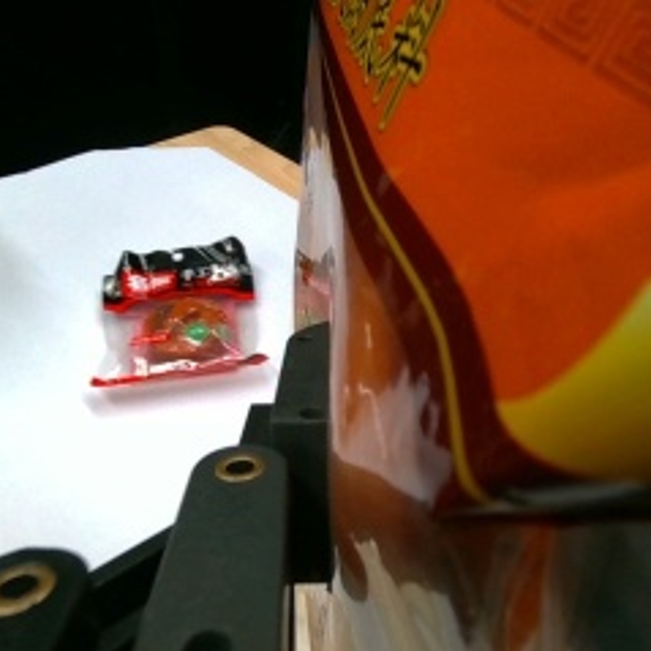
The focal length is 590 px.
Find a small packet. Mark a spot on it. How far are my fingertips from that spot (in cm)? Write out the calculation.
Where the fingertips would meet: pixel (397, 361), depth ≈ 11.2 cm
Small packet: pixel (175, 292), depth ≈ 46.3 cm
Forward = object depth − fingertip depth = 46.3 − 11.2 = 35.1 cm
Right of the fingertips ≈ -14.5 cm
Down from the fingertips ≈ -3.3 cm
Distance = √(forward² + right² + down²) = √(35.1² + (-14.5)² + (-3.3)²) = 38.1 cm
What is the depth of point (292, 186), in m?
0.638
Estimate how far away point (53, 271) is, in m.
0.497
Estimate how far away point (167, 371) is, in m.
0.402
